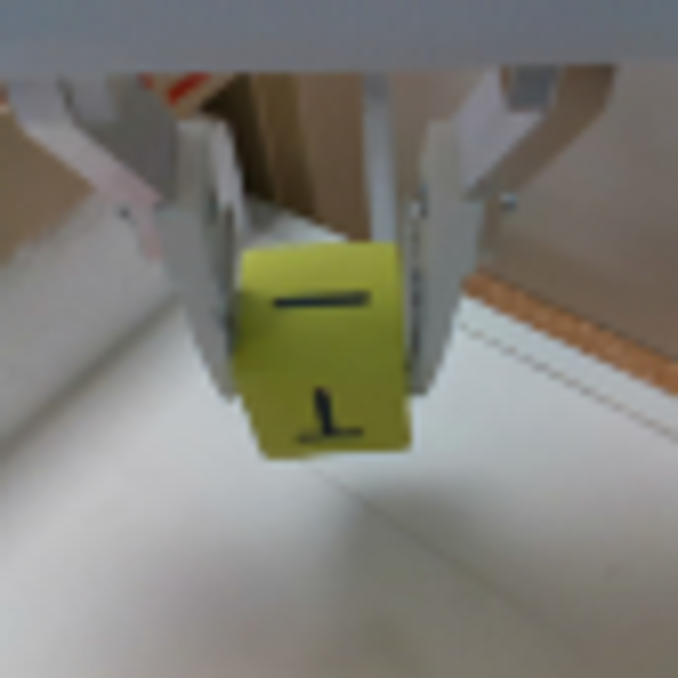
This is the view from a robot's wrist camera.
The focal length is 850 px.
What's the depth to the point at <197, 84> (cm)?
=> 27.1 centimeters
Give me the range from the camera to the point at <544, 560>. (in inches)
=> 9.5 inches
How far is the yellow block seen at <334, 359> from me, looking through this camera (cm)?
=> 20.8 centimeters
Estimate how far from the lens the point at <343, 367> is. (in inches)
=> 8.3 inches
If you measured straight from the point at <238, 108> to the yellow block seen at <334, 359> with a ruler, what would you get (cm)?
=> 17.3 centimeters
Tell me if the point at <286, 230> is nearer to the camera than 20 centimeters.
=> No
